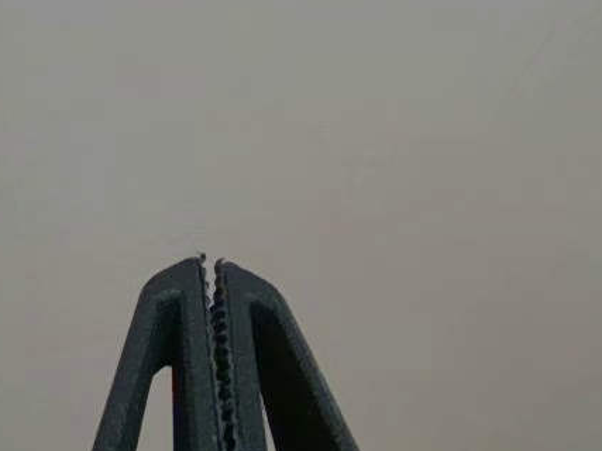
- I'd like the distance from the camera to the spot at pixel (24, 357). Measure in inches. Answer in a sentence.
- In camera coordinates, the spot at pixel (24, 357) has a depth of 20.8 inches.
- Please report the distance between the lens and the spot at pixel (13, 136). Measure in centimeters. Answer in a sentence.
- The spot at pixel (13, 136) is at a depth of 45.6 centimeters.
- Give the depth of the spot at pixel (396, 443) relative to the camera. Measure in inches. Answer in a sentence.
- The range from the camera to the spot at pixel (396, 443) is 23.9 inches.
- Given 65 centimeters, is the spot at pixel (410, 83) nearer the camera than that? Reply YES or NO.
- YES.
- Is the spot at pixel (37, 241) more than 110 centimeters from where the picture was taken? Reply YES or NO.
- NO.
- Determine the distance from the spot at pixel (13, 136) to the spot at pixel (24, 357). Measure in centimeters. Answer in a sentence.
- Taking depth into account, the spot at pixel (13, 136) and the spot at pixel (24, 357) are 14.8 centimeters apart.
